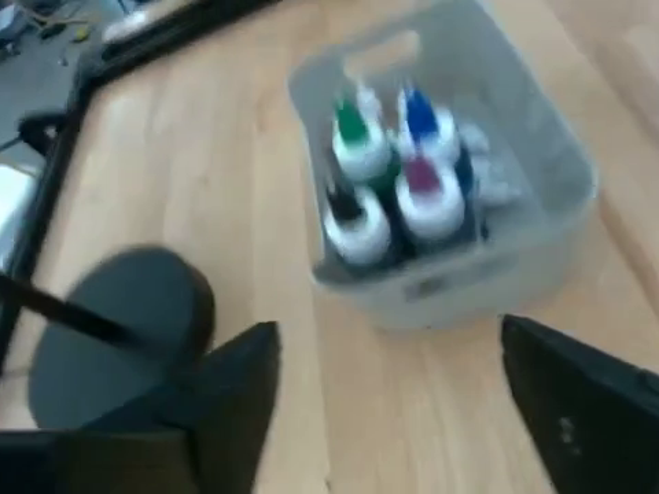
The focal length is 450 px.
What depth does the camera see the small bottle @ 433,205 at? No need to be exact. 7 inches
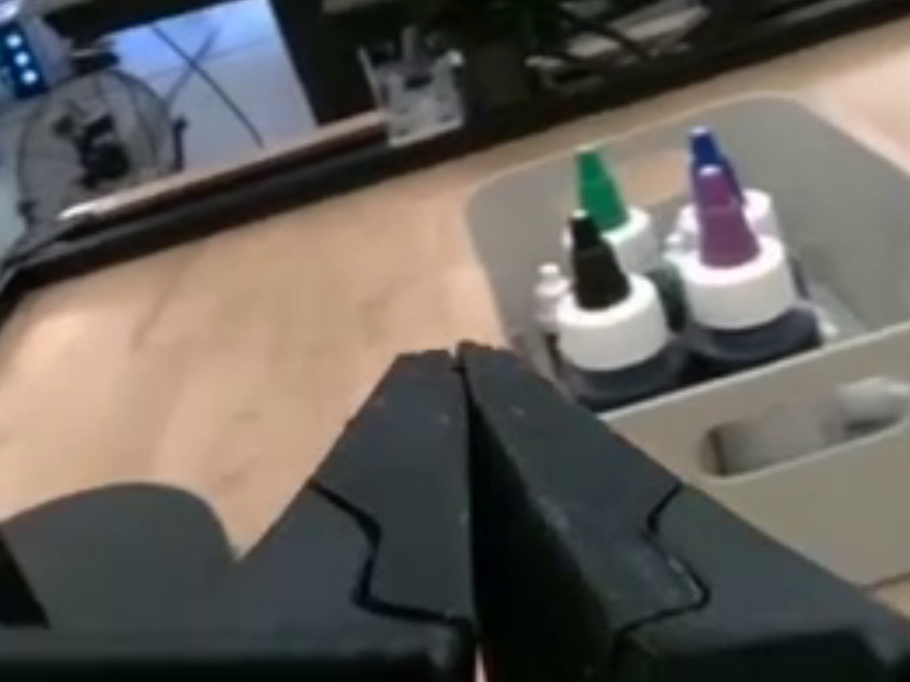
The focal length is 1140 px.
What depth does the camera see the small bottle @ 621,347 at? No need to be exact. 12 inches
